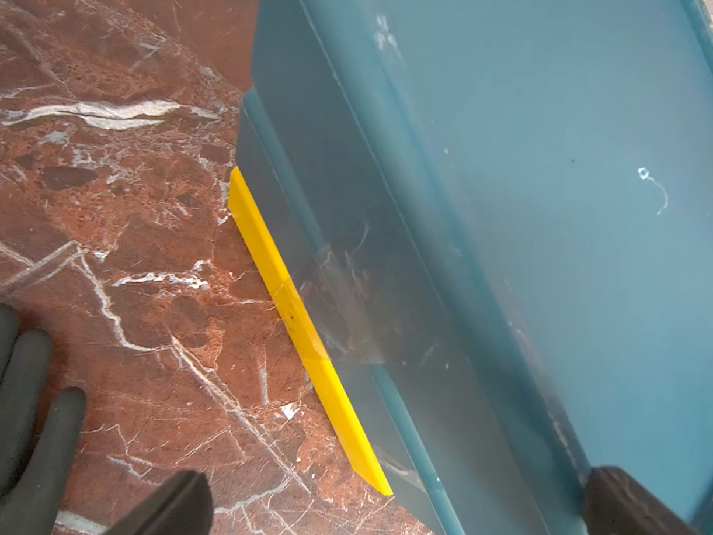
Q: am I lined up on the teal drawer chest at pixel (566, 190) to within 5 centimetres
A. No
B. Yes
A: A.
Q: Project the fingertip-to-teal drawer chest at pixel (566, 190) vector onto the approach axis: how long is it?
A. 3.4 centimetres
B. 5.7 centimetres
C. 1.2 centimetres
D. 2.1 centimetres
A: B.
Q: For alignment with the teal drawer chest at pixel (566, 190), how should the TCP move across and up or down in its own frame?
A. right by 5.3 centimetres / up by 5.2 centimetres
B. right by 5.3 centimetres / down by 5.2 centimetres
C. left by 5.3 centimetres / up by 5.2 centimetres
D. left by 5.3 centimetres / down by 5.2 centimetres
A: A.
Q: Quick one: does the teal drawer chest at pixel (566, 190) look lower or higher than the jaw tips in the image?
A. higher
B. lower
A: A.
